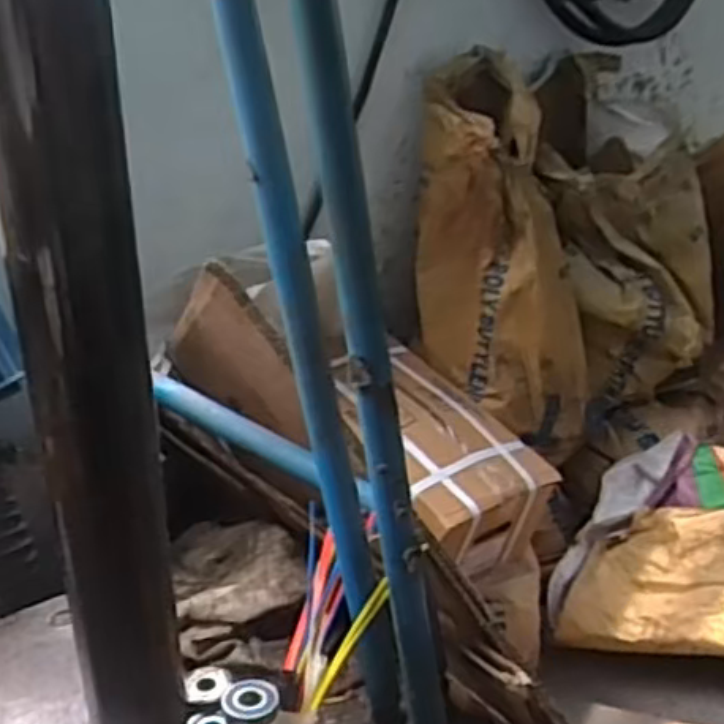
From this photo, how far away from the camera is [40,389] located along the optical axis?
0.502 meters

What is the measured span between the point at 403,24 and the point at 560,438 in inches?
24.63

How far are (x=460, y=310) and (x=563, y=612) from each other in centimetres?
46.6

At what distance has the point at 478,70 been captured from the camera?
138.2 cm

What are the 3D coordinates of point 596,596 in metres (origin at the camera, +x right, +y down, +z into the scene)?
(0.343, 0.343, 1.363)

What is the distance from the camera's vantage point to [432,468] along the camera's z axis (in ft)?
3.740

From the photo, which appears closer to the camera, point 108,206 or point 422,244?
point 108,206

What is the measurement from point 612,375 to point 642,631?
0.438 metres

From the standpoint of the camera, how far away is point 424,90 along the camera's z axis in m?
1.363

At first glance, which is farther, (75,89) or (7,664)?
(7,664)

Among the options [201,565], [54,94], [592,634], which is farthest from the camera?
[592,634]

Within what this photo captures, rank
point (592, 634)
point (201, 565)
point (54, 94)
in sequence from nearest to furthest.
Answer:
1. point (54, 94)
2. point (201, 565)
3. point (592, 634)

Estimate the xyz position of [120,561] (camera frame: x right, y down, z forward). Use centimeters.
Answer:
(-14.0, 11.6, 54.9)

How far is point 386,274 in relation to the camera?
146.0 centimetres

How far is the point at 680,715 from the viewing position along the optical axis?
1.291m

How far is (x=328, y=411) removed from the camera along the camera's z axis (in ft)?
2.178

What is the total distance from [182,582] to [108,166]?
65.6 centimetres

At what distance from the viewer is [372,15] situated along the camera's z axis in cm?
130.7

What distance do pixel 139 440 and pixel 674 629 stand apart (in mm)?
986

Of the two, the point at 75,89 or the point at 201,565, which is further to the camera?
the point at 201,565

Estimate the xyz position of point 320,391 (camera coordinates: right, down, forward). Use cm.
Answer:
(-2.9, 2.1, 66.2)

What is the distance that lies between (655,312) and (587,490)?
31.2 centimetres

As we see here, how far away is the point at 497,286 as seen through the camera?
4.482 ft
